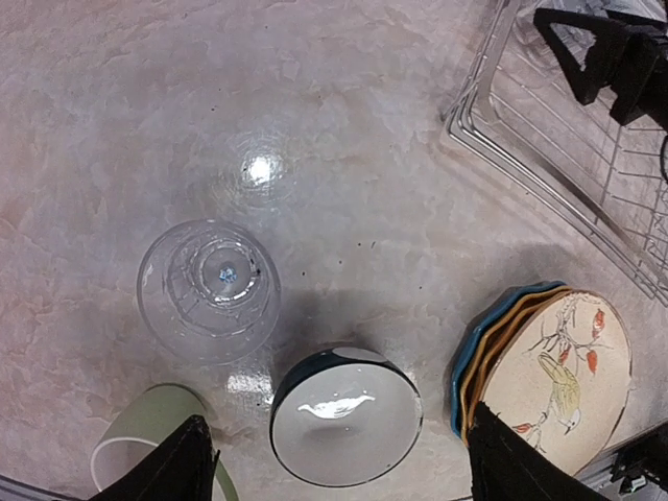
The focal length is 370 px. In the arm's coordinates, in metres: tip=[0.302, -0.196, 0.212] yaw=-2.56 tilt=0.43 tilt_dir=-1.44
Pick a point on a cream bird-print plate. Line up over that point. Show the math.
Cream bird-print plate: at (557, 383)
Where the gripper would land: (288, 298)
Error right in the picture ≈ 0.236 m
Error up in the picture ≈ -0.091 m
Picture right, in the arm's axes = (cos(yaw), sin(yaw)) = (cos(-2.56), sin(-2.56)) = (-0.836, -0.549)
Picture up, in the arm's axes = (-sin(yaw), cos(yaw)) = (0.549, -0.836)
Move = error right · picture right + error up · picture up = 0.236 · (-0.836, -0.549) + (-0.091) · (0.549, -0.836) = (-0.247, -0.053) m
Goal = tip + move = (0.302, -0.196) + (-0.247, -0.053) = (0.055, -0.249) m
Distance to move = √((-0.247)² + (-0.053)²) = 0.253 m
Already lined up (within 0.02 m)? 0.253 ≥ 0.02, so no
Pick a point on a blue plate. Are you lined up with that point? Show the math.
Blue plate: at (511, 296)
Where the gripper would land: (288, 298)
Error right in the picture ≈ 0.195 m
Error up in the picture ≈ -0.009 m
Picture right, in the arm's axes = (cos(yaw), sin(yaw)) = (cos(-2.56), sin(-2.56)) = (-0.836, -0.549)
Picture up, in the arm's axes = (-sin(yaw), cos(yaw)) = (0.549, -0.836)
Move = error right · picture right + error up · picture up = 0.195 · (-0.836, -0.549) + (-0.009) · (0.549, -0.836) = (-0.168, -0.100) m
Goal = tip + move = (0.302, -0.196) + (-0.168, -0.100) = (0.134, -0.296) m
Distance to move = √((-0.168)² + (-0.100)²) = 0.196 m
Lined up (within 0.02 m)? 0.196 ≥ 0.02, so no
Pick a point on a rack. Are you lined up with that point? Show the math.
Rack: at (590, 167)
Where the gripper would land: (288, 298)
Error right in the picture ≈ 0.326 m
Error up in the picture ≈ 0.119 m
Picture right, in the arm's axes = (cos(yaw), sin(yaw)) = (cos(-2.56), sin(-2.56)) = (-0.836, -0.549)
Picture up, in the arm's axes = (-sin(yaw), cos(yaw)) = (0.549, -0.836)
Move = error right · picture right + error up · picture up = 0.326 · (-0.836, -0.549) + 0.119 · (0.549, -0.836) = (-0.207, -0.278) m
Goal = tip + move = (0.302, -0.196) + (-0.207, -0.278) = (0.095, -0.474) m
Distance to move = √((-0.207)² + (-0.278)²) = 0.347 m
Lined up (within 0.02 m)? 0.347 ≥ 0.02, so no
